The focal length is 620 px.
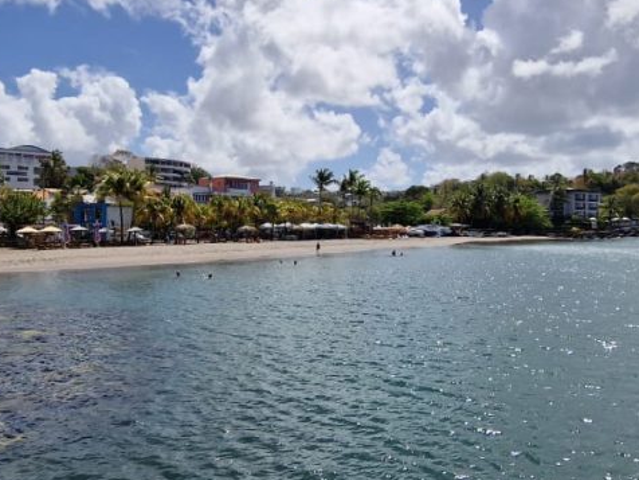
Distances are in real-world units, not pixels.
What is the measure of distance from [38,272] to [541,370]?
45168mm

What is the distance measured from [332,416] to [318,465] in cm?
327

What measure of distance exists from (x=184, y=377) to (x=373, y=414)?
22.3 ft

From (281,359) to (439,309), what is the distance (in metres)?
14.6

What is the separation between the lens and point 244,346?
81.4 ft

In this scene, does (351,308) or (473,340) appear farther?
(351,308)

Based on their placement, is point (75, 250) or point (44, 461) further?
point (75, 250)

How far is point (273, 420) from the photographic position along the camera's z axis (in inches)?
626

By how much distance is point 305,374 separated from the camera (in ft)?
67.0

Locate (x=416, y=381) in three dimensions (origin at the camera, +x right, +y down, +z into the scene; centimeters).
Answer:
(301, 438, 1960)

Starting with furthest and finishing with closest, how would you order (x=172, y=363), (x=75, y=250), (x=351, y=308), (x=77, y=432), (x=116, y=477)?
(x=75, y=250) > (x=351, y=308) > (x=172, y=363) > (x=77, y=432) > (x=116, y=477)

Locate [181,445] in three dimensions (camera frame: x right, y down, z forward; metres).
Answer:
(-3.11, 4.62, 14.11)

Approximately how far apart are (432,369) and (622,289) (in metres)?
30.1

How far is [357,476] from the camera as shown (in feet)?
41.2

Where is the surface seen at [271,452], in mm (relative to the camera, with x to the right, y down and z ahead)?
(-1050, 4632, 13751)

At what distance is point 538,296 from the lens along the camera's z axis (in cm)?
4138

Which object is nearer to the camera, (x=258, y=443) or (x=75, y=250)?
(x=258, y=443)

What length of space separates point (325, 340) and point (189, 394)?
8.98 m

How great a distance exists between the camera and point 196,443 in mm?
14286

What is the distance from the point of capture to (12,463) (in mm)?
12886

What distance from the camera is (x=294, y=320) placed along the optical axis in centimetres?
3121

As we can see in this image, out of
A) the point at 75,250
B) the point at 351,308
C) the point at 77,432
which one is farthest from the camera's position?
the point at 75,250

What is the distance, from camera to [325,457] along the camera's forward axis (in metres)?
13.5
